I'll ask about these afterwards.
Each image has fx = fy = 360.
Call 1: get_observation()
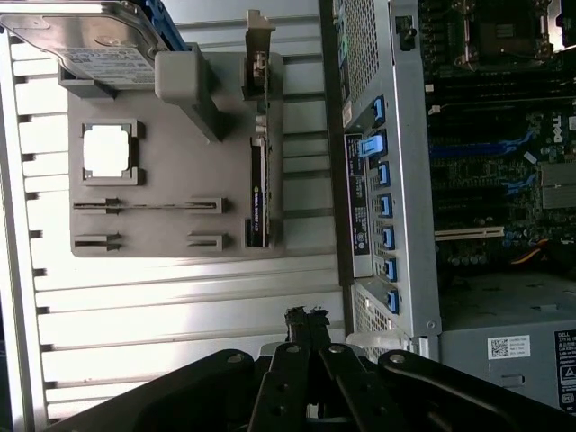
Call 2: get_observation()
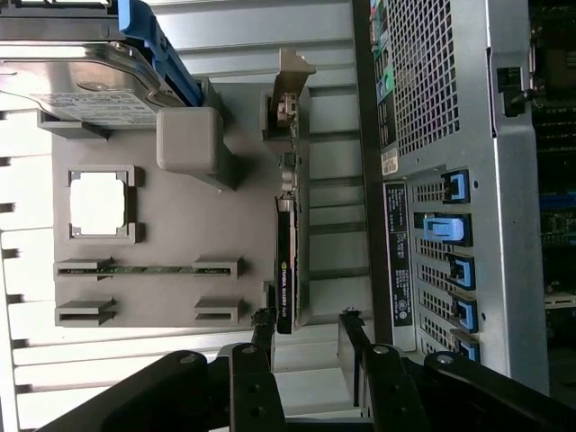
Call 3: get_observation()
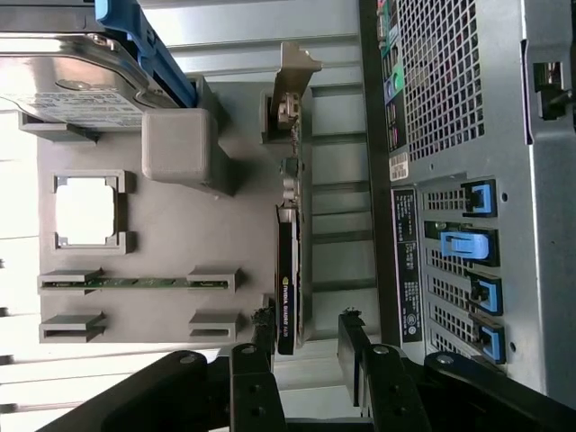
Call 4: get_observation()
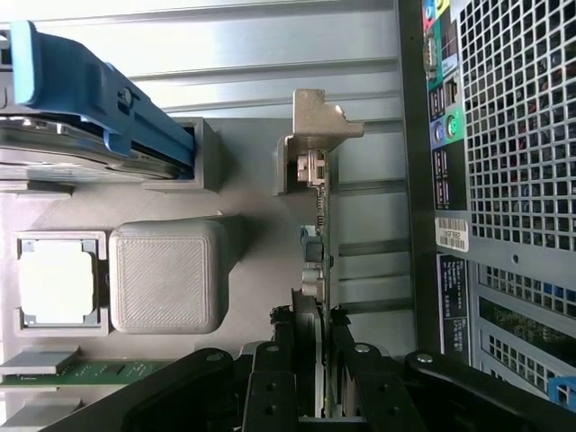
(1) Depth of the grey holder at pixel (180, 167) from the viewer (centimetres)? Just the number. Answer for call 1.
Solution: 36.0
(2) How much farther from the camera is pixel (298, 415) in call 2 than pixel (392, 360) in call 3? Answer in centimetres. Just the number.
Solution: 21.6
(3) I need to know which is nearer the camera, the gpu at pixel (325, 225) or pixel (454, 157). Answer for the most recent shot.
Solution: gpu at pixel (325, 225)
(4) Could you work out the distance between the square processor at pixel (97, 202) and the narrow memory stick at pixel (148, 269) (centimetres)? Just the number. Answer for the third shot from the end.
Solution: 6.8
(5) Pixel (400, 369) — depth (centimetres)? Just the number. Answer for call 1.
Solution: 9.8
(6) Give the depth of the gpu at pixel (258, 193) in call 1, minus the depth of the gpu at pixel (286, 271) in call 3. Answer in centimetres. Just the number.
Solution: 7.7
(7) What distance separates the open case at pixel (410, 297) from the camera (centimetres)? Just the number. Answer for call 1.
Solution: 20.2
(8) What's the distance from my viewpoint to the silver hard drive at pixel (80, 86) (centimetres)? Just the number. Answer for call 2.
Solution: 19.1
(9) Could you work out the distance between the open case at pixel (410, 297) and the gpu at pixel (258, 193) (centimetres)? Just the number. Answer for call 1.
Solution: 14.3
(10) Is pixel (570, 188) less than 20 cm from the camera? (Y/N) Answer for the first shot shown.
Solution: N
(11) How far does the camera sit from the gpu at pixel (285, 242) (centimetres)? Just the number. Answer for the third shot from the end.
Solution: 22.9
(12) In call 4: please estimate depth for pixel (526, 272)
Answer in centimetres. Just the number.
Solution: 14.0
